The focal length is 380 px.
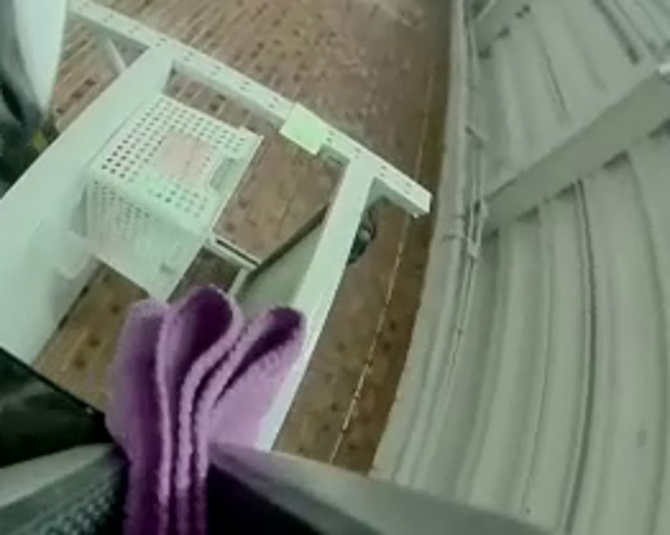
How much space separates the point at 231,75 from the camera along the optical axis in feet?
2.180

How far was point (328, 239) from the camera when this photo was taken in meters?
0.637

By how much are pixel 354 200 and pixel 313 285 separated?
0.620ft

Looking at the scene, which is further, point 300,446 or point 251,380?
point 300,446

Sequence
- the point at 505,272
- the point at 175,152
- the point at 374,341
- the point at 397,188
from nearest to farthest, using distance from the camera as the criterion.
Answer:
the point at 175,152
the point at 397,188
the point at 374,341
the point at 505,272

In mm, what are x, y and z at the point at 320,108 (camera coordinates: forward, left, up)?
(1823, 34, 747)

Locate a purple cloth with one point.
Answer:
(187,382)

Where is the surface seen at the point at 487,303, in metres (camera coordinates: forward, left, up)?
(1.832, -0.682, -0.155)

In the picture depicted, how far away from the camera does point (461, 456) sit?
1427 millimetres

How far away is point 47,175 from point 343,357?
1.129m

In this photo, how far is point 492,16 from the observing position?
294.9 centimetres

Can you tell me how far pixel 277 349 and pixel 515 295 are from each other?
1.790 meters

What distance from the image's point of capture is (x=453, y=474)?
139.3cm

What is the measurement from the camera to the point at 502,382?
1517 millimetres

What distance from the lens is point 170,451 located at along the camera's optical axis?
85 mm

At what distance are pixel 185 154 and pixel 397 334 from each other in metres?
1.158

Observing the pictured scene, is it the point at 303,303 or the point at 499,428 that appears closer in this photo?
the point at 303,303

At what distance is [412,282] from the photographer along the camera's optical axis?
1662mm
